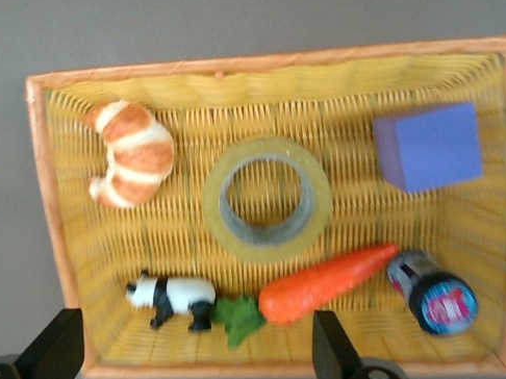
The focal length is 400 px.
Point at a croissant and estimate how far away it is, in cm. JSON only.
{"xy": [140, 146], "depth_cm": 34.7}
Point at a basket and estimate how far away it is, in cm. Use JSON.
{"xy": [318, 99], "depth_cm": 37.4}
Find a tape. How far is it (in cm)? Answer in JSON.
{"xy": [253, 243], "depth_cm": 36.2}
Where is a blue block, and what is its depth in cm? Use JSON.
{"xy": [429, 147], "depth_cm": 31.4}
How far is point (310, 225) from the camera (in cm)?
35.0
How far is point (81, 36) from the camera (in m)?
0.382
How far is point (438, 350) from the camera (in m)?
0.366
